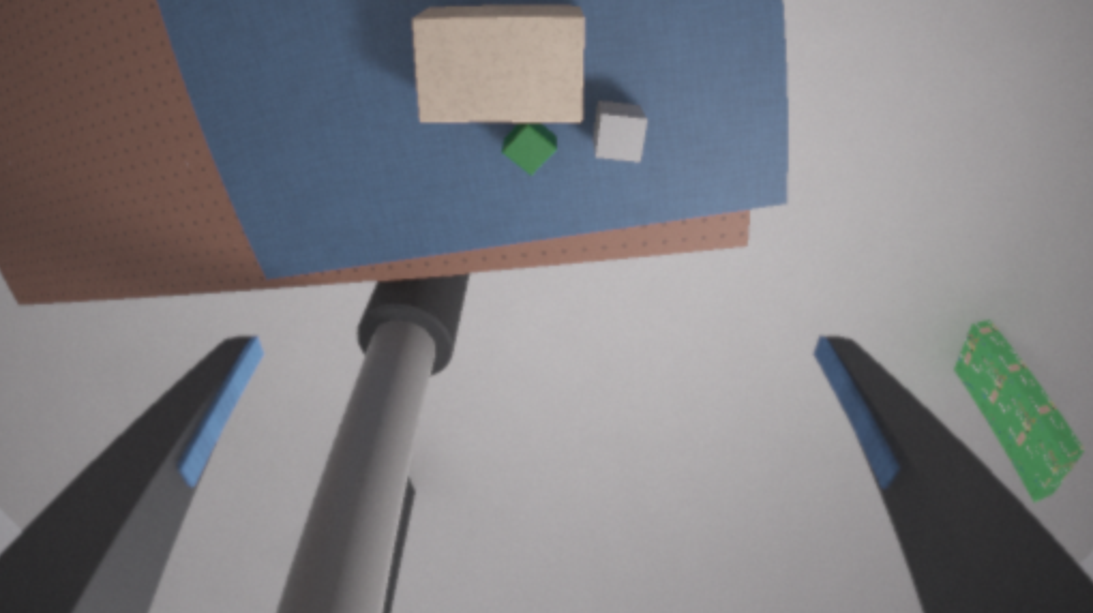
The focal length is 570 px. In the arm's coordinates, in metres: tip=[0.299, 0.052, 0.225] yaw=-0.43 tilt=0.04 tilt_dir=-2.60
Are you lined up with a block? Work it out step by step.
Block: pixel (620, 131)
Spot straight below the gripper: (548, 30)
Error right in the picture: about 0.049 m
Error up in the picture: about -0.072 m
Picture right, in the arm's axes = (cos(yaw), sin(yaw)) = (cos(-0.43), sin(-0.43)) = (0.909, -0.417)
Picture up, in the arm's axes = (-sin(yaw), cos(yaw)) = (0.417, 0.909)
Move = error right * picture right + error up * picture up = 0.049 * (0.909, -0.417) + (-0.072) * (0.417, 0.909) = (0.015, -0.086) m
New position = tip + move = (0.299, 0.052) + (0.015, -0.086) = (0.314, -0.034) m
Distance to move = sqrt(0.015^2 + (-0.086)^2) = 0.087 m
Lined up (within 0.02 m)? 0.087 >= 0.02, so no
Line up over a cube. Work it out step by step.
Cube: pixel (530, 144)
Spot straight below the gripper: (548, 30)
Error right in the picture: about -0.012 m
Error up in the picture: about -0.084 m
Picture right, in the arm's axes = (cos(yaw), sin(yaw)) = (cos(-0.43), sin(-0.43)) = (0.909, -0.417)
Picture up, in the arm's axes = (-sin(yaw), cos(yaw)) = (0.417, 0.909)
Move = error right * picture right + error up * picture up = -0.012 * (0.909, -0.417) + (-0.084) * (0.417, 0.909) = (-0.046, -0.071) m
New position = tip + move = (0.299, 0.052) + (-0.046, -0.071) = (0.253, -0.019) m
Distance to move = sqrt((-0.046)^2 + (-0.071)^2) = 0.085 m
Lined up before the move (within 0.02 m)? 0.085 >= 0.02, so no
